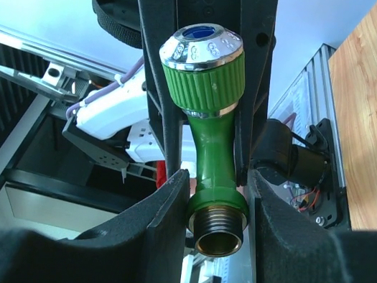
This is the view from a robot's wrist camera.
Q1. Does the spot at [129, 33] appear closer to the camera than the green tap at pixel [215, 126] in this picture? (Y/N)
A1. N

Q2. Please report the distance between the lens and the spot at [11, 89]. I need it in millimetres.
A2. 3972 millimetres

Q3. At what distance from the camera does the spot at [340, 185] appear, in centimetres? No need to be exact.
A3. 44 centimetres

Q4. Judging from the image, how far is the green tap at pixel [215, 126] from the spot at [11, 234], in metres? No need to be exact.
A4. 0.11 metres

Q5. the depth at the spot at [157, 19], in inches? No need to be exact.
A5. 7 inches

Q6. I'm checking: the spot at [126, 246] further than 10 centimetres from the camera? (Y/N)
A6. N

